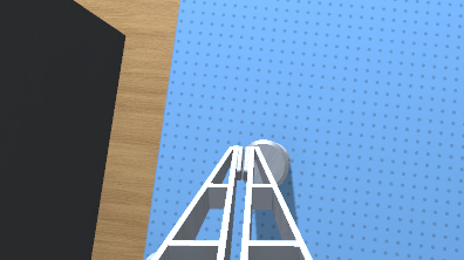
For alignment with the can, would you move the gripper left or right? right
Does the surface at x=282, y=89 lie left or right of the jaws? right
Side offset from my fingertips to the surface at x=302, y=171, in inches? right: 2.2in
